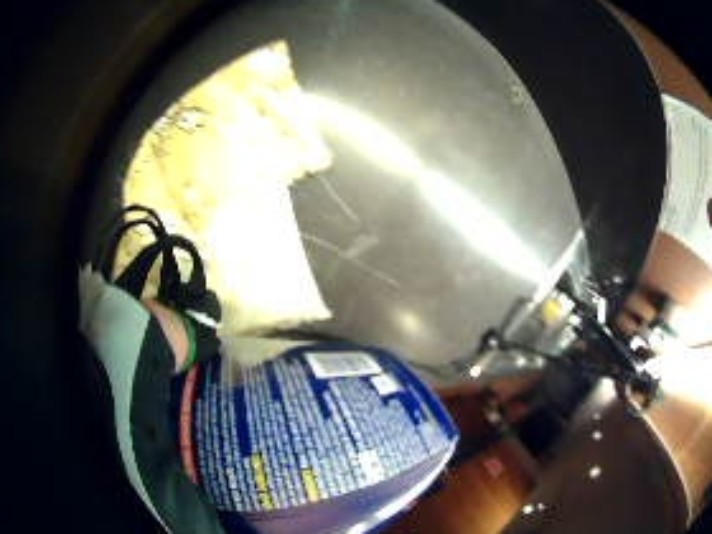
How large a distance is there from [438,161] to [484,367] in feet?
1.566

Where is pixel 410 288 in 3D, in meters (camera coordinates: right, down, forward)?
(0.074, 0.029, 0.276)

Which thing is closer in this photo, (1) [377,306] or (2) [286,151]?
(2) [286,151]

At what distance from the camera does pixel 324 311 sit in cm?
27.9

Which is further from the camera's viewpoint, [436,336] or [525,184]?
[436,336]

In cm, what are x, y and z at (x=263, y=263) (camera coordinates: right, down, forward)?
(-11.3, -0.6, 24.1)

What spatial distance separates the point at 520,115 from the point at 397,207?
0.741ft

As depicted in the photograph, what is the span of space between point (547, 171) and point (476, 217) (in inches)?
6.83

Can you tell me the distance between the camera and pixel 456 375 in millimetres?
386

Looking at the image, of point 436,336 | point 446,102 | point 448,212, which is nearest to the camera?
point 446,102

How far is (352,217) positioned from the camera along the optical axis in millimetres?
228

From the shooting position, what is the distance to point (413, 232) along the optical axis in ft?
0.799

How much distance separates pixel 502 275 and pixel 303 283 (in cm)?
30.7

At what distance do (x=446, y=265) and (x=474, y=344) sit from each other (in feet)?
0.692

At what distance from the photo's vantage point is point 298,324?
0.936 ft

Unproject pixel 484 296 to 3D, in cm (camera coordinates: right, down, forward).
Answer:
(21.2, 4.8, 29.9)

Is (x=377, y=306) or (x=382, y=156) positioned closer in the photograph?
(x=382, y=156)

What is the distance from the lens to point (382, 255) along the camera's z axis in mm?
251

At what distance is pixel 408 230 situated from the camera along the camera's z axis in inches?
9.51

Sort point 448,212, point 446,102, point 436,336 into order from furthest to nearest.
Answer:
point 436,336, point 448,212, point 446,102

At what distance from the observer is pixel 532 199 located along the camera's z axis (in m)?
0.231

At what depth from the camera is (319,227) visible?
0.746ft

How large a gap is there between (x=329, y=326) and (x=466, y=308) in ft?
0.730
